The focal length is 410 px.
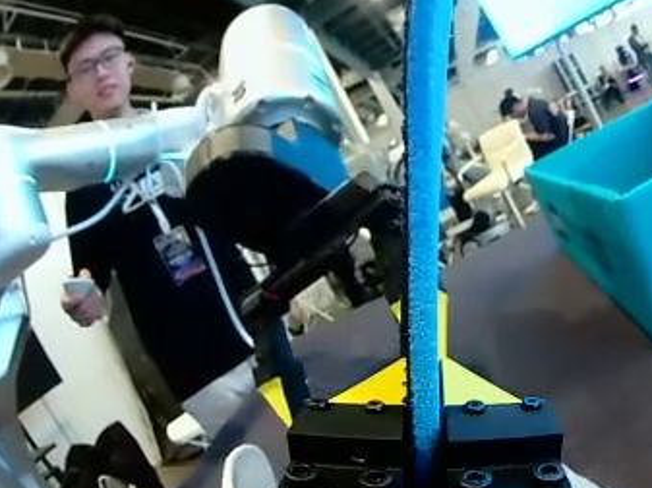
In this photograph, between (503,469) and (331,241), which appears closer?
(503,469)

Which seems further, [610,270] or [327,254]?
[610,270]

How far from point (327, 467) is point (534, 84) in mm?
6519

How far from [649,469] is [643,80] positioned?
6.393 m

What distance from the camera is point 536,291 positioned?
1.598 ft

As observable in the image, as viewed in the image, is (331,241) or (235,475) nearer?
(235,475)

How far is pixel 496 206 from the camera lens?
3.395 m

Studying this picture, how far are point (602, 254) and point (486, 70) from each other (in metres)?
6.261

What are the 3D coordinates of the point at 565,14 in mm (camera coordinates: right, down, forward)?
(803, -814, 1082)

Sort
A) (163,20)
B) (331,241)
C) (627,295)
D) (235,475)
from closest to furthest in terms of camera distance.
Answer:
(235,475), (331,241), (627,295), (163,20)

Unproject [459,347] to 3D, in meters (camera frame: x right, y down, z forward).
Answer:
(0.165, 0.135, 0.491)

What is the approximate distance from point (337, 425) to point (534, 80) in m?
6.534

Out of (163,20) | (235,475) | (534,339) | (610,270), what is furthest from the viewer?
(163,20)

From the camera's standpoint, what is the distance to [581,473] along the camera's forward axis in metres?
0.201

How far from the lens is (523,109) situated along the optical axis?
334.9cm

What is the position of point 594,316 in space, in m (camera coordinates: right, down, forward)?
(0.271, 0.082, 0.350)

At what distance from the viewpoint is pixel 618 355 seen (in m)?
0.276

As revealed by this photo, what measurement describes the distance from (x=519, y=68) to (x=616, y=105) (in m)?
1.635

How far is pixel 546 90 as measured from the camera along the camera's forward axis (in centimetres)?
516.4

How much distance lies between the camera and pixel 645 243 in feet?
0.728

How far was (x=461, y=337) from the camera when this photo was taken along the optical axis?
20.02 inches

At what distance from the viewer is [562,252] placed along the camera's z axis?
548 millimetres

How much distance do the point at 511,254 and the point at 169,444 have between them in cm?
291.7
